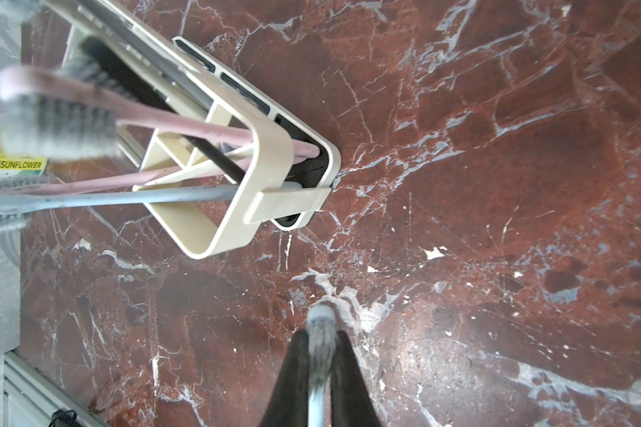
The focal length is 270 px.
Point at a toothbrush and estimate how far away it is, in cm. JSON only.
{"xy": [67, 117], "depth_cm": 6.0}
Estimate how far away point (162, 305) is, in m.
0.337
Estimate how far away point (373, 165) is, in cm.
22.2
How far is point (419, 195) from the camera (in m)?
0.207
